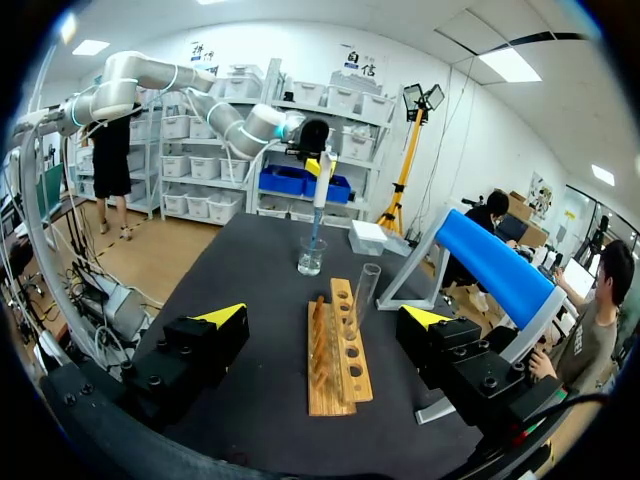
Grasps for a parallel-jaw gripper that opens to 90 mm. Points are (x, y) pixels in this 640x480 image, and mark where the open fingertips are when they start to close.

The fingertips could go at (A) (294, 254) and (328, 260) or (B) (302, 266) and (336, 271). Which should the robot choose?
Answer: A

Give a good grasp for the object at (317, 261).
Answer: [[296, 255], [325, 262]]

